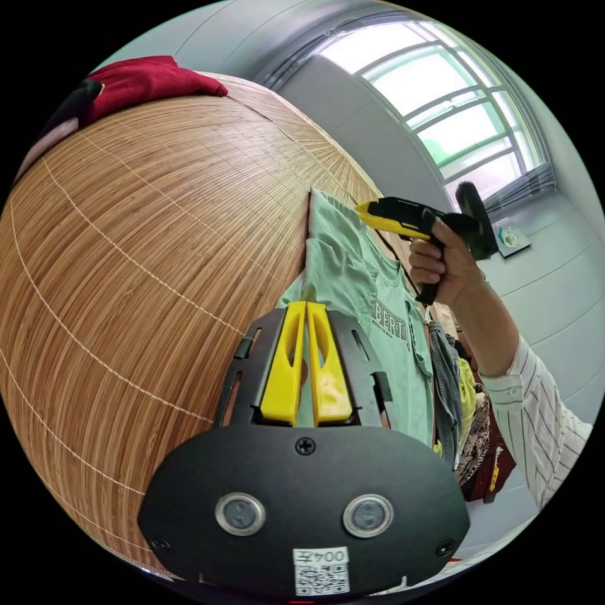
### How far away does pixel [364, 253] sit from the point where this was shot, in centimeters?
34 cm.

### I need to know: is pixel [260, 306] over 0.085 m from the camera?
Yes.

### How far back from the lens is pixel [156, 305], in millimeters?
89 mm.

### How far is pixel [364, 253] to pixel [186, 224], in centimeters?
31 cm.

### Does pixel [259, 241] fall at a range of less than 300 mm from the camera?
Yes.

